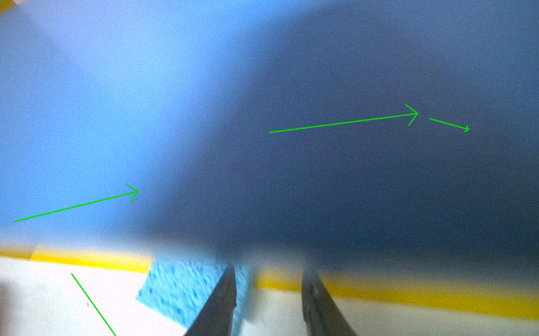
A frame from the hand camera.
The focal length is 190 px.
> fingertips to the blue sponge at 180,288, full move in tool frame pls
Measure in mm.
58 left, 38 down, 17 forward
